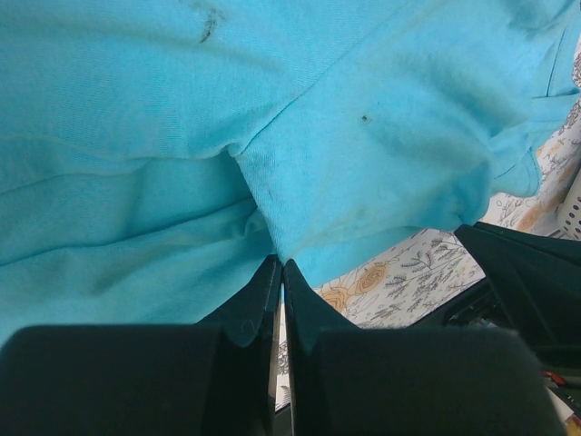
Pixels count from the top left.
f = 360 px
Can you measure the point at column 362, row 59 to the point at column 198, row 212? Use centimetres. 8.9 centimetres.
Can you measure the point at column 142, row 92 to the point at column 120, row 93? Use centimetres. 0.6 centimetres.
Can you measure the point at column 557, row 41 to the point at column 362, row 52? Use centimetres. 15.7 centimetres.
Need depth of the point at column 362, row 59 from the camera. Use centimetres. 13.5 centimetres.
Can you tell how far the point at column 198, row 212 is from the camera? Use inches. 5.9 inches.
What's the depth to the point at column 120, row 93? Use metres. 0.104 metres.
